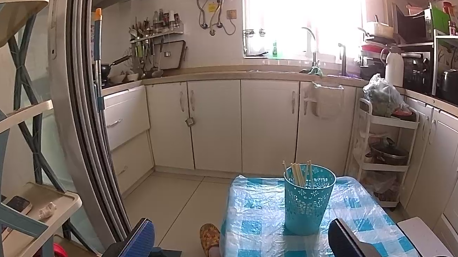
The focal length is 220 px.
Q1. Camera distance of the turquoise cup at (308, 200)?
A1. 47.4 cm.

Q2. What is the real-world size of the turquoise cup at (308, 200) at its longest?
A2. 19.4 cm.

